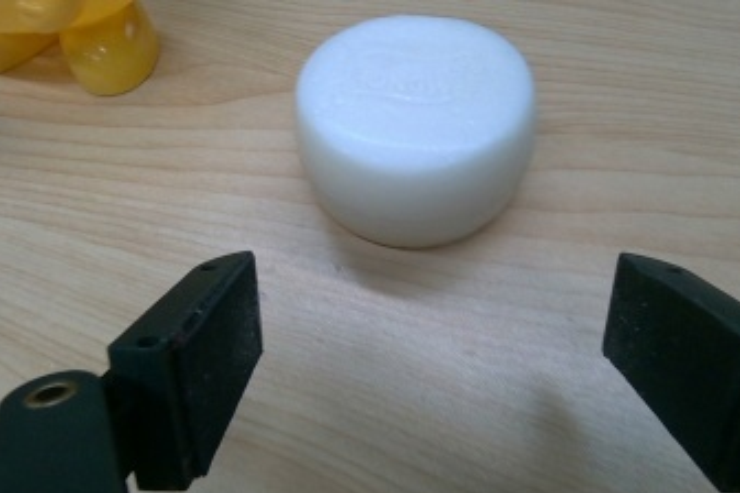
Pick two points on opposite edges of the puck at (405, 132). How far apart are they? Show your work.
True span ≈ 5.9 cm
Edges: (298, 132), (534, 132)
Span in the image = 534 - 298 = 236 px
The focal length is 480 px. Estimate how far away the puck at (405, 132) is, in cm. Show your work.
Depth = focal length × true span / span in the image = 480 × 5.9 / 236 = 12.0 cm
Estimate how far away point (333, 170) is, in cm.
11.8
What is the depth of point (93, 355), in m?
0.126
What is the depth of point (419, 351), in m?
0.124
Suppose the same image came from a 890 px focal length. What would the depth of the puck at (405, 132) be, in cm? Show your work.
Depth = focal length × true span / span in the image = 890 × 5.9 / 236 = 22.2 cm
